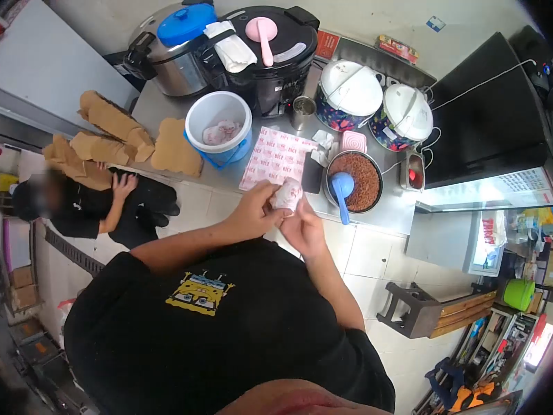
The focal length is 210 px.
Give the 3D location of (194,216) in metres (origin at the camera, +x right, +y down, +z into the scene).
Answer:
(-0.654, 0.072, 1.610)

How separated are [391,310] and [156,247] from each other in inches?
69.86

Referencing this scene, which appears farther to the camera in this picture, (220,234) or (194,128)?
(194,128)

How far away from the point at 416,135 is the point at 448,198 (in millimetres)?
830

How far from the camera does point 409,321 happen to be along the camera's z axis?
1.18 metres

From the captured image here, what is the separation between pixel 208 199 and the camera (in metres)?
1.61

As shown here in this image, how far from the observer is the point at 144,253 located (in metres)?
0.37

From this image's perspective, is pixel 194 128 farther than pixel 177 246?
Yes

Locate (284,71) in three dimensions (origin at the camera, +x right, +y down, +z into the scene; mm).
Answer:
(34, -450, 600)

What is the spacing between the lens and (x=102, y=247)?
151.2 cm

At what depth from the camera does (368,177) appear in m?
0.74

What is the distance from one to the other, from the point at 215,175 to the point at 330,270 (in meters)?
0.64

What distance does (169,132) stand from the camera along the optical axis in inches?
32.39

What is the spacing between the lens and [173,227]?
5.090ft

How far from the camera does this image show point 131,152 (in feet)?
2.56

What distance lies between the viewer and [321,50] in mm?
793

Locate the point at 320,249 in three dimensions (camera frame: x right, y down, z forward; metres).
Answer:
(0.098, 0.093, 0.458)

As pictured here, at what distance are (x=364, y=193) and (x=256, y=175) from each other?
42.8 centimetres

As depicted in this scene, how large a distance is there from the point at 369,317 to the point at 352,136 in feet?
5.38

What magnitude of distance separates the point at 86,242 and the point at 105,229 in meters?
1.29
